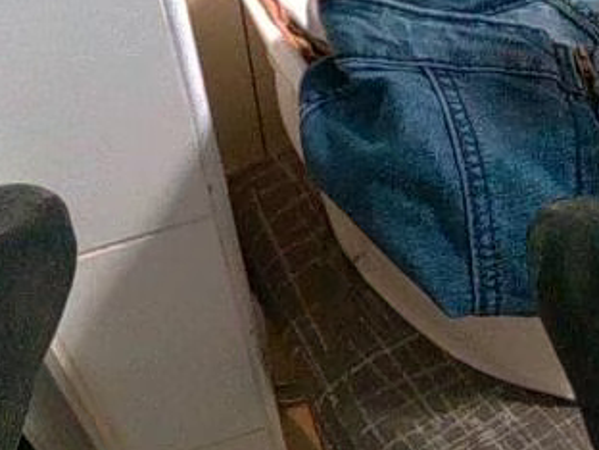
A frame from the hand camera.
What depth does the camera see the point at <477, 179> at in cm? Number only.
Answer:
29.6
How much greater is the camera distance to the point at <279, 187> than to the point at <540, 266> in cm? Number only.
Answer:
42.9
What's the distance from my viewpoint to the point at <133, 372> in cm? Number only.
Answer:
54.7
